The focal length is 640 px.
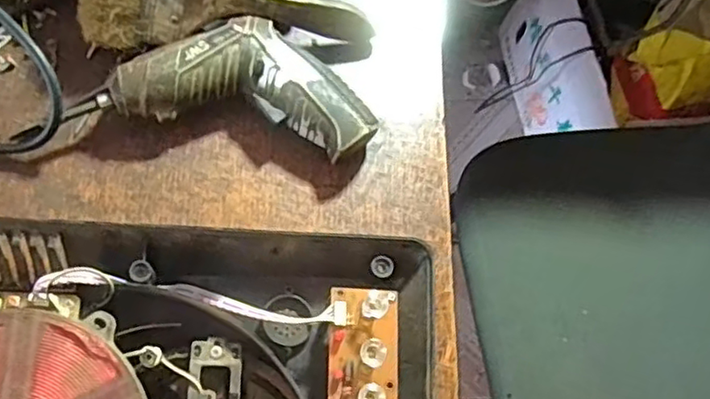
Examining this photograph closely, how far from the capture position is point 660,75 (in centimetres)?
108.0

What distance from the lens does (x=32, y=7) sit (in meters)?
0.453

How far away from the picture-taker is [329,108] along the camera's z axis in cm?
42.6

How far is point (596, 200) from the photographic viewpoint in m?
0.960

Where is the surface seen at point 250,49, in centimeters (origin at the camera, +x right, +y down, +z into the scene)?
(-7.1, -9.9, 42.9)

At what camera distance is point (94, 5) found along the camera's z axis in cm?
41.1

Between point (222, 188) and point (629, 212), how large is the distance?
0.691 m

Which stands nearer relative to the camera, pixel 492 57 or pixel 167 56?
pixel 167 56

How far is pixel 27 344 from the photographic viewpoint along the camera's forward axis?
339mm

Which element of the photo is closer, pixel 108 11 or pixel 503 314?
pixel 108 11

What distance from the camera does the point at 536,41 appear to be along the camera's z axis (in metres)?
1.286

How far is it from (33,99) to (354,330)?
28.7cm

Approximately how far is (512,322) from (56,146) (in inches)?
22.54

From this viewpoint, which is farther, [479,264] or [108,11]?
[479,264]

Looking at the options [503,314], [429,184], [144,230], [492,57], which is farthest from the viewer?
[492,57]

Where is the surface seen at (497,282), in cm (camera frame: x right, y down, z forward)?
(17.0, 10.3, 81.0)

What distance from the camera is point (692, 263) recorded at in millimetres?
939

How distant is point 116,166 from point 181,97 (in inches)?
2.76

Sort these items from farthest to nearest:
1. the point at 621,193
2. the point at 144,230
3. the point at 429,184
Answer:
the point at 621,193
the point at 429,184
the point at 144,230

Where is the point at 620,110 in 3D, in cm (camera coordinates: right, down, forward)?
(42.4, -14.0, 113.3)

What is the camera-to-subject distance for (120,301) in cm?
37.5

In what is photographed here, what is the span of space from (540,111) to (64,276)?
1105 mm

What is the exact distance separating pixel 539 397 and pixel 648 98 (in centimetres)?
54.2
